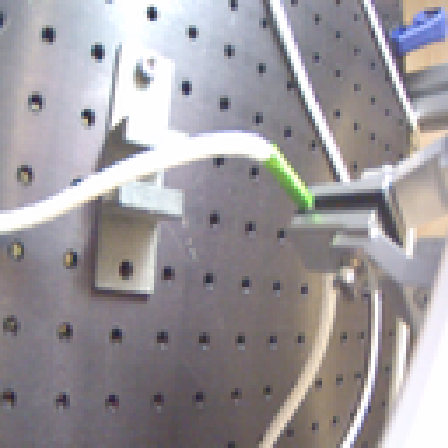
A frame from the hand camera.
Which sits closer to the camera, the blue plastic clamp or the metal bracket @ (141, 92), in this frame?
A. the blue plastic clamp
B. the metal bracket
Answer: B.
